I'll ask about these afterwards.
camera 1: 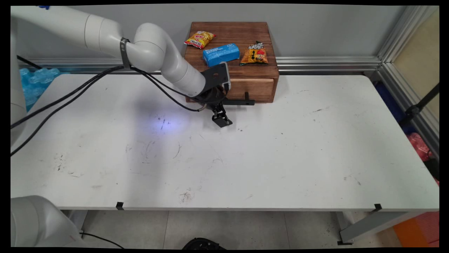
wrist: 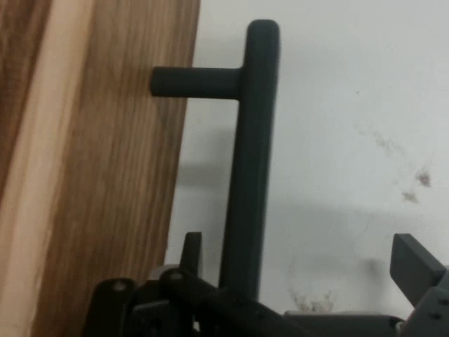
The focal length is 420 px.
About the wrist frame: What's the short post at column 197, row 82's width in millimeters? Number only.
13
